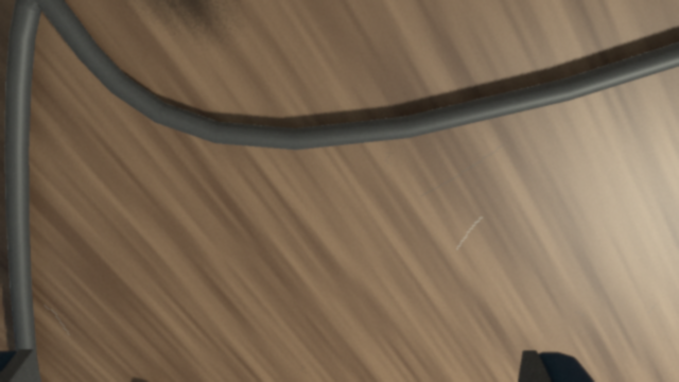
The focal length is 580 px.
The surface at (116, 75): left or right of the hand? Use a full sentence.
The lateral correction needed for the surface at (116, 75) is to the left.
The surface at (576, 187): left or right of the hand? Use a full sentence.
The lateral correction needed for the surface at (576, 187) is to the right.
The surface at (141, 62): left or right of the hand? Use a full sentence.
The lateral correction needed for the surface at (141, 62) is to the left.
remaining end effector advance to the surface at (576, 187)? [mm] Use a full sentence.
The remaining forward travel before the fingers are even with the surface at (576, 187) is 72 mm.
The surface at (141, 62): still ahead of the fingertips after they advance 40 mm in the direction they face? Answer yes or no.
Yes.
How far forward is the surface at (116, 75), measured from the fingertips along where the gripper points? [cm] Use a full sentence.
Only counting the approach direction, the surface at (116, 75) is forward of the fingertip plane by 7 cm.
